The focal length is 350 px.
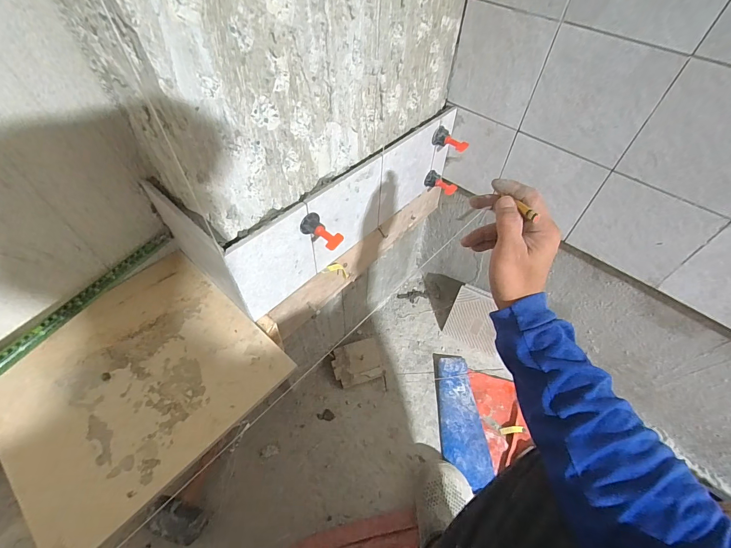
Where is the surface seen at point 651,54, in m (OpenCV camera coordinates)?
(0.332, -0.256, 0.407)

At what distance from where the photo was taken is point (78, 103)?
1.262 ft

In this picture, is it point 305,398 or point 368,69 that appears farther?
point 305,398

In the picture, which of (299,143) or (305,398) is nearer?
(299,143)

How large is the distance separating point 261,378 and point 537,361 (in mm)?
327

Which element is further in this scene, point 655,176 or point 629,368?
point 629,368

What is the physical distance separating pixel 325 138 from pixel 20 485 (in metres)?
0.513

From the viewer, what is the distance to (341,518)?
684mm

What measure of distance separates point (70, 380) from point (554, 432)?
1.824 feet

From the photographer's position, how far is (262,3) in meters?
0.300

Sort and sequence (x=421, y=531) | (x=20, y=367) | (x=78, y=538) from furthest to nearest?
(x=421, y=531) → (x=20, y=367) → (x=78, y=538)

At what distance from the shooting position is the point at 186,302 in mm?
521

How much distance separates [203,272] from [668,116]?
66.7 cm

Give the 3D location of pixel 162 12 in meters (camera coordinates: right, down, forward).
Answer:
(-0.148, -0.190, 0.255)

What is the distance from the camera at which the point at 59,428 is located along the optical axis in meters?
0.409

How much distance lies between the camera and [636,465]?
275 mm

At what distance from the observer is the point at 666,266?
0.529 m

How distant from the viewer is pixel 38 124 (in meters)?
0.369

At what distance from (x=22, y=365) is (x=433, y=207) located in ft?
2.422

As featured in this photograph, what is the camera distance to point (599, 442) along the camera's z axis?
0.938 ft

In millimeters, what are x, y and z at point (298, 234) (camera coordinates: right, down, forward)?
(-91, -53, 476)

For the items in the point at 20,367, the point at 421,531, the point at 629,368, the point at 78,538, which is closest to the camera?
the point at 78,538

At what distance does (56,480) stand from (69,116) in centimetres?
39.5
